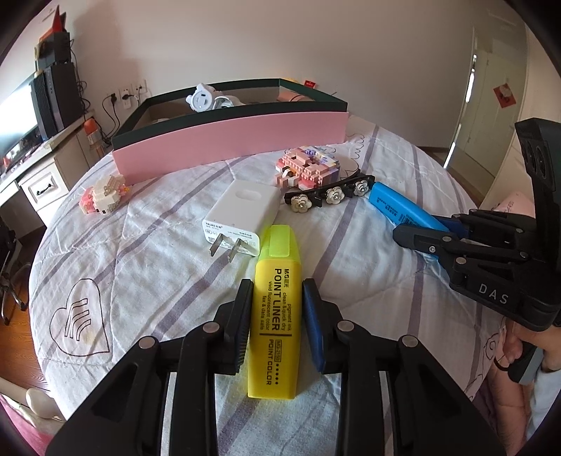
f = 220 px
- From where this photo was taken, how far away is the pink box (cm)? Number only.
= 21.0
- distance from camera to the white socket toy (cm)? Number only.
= 28.6
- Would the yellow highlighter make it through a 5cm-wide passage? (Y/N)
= Y
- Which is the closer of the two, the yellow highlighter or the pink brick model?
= yellow highlighter
